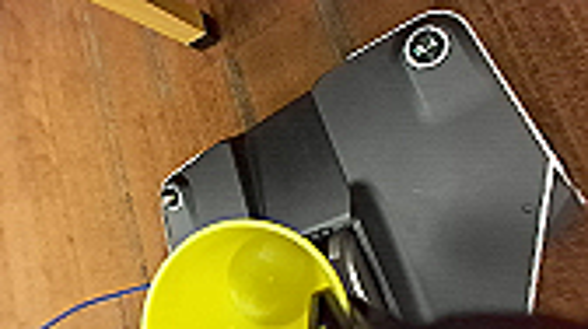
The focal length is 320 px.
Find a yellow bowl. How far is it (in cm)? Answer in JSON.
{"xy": [236, 281], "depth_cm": 17.7}
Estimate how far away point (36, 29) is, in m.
1.531
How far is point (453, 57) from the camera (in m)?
0.427
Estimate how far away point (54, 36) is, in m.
1.454
